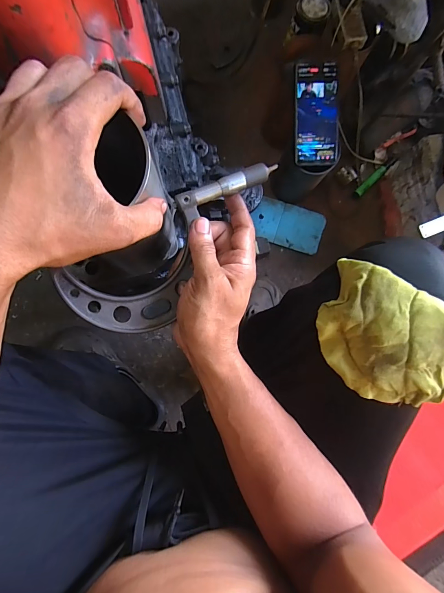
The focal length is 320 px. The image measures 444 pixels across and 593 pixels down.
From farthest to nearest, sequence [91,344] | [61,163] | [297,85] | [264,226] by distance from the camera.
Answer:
1. [264,226]
2. [91,344]
3. [297,85]
4. [61,163]

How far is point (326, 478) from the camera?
291 millimetres

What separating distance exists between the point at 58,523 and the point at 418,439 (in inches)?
19.39

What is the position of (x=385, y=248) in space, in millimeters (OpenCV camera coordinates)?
(154, -45, 300)

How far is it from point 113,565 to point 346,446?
9.56 inches

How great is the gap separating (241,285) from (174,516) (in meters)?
0.230

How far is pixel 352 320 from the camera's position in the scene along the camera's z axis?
265mm

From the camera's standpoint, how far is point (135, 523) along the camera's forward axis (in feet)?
0.986

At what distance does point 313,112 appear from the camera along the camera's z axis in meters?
0.554

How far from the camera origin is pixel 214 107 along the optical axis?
0.711 m

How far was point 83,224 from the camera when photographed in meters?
0.181

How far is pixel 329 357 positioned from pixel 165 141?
1.140 ft

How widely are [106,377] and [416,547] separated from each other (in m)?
0.529

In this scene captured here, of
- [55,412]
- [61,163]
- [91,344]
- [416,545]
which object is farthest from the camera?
[91,344]

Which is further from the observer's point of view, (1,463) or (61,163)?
(1,463)

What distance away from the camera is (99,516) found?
313 mm

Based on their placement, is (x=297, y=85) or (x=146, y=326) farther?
(x=297, y=85)

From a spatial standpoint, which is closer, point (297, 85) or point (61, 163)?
point (61, 163)

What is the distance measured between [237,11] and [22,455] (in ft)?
3.165

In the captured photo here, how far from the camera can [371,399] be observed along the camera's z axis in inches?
11.54

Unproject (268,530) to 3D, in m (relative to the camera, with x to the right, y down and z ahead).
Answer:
(0.043, 0.215, 0.293)

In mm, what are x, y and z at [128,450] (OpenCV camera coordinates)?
(-101, 167, 346)

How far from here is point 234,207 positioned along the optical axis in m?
0.297
